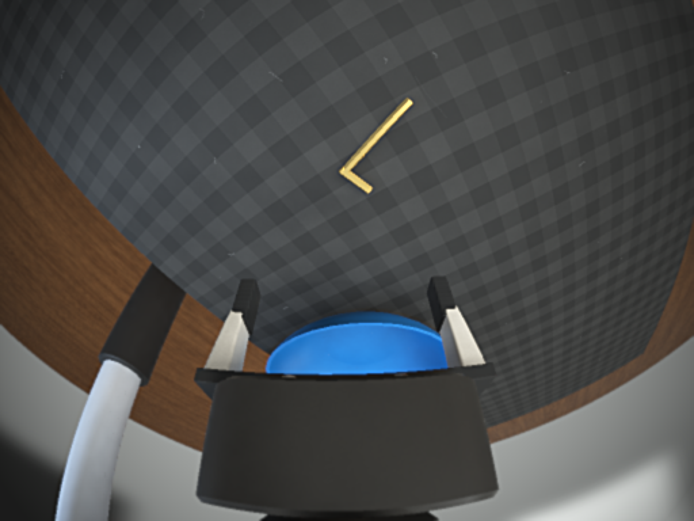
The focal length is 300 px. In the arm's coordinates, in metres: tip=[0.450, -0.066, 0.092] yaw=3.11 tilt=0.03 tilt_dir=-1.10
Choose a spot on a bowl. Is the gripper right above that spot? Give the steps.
Bowl: at (359, 346)
Going straight down, the gripper lands at: (344, 205)
Error right in the image ≈ 0.014 m
Error up in the image ≈ -0.158 m
Image right, in the arm's axes = (cos(yaw), sin(yaw)) = (cos(3.11), sin(3.11)) = (-1.000, 0.032)
Image up, in the arm's axes = (-sin(yaw), cos(yaw)) = (-0.032, -1.000)
Move = error right * image right + error up * image up = 0.014 * (-1.000, 0.032) + (-0.158) * (-0.032, -1.000) = (-0.009, 0.158) m
Goal = tip + move = (0.450, -0.066) + (-0.009, 0.158) = (0.441, 0.092) m
Length of the move = sqrt((-0.009)^2 + 0.158^2) = 0.158 m
Lined up (within 0.02 m)? 0.158 >= 0.02, so no
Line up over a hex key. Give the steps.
Hex key: at (370, 144)
Going straight down, the gripper lands at: (344, 205)
Error right in the image ≈ 0.016 m
Error up in the image ≈ 0.044 m
Image right, in the arm's axes = (cos(yaw), sin(yaw)) = (cos(3.11), sin(3.11)) = (-1.000, 0.032)
Image up, in the arm's axes = (-sin(yaw), cos(yaw)) = (-0.032, -1.000)
Move = error right * image right + error up * image up = 0.016 * (-1.000, 0.032) + 0.044 * (-0.032, -1.000) = (-0.017, -0.043) m
Goal = tip + move = (0.450, -0.066) + (-0.017, -0.043) = (0.433, -0.109) m
Length of the move = sqrt((-0.017)^2 + (-0.043)^2) = 0.046 m
Already lined up (within 0.02 m)? 0.046 >= 0.02, so no
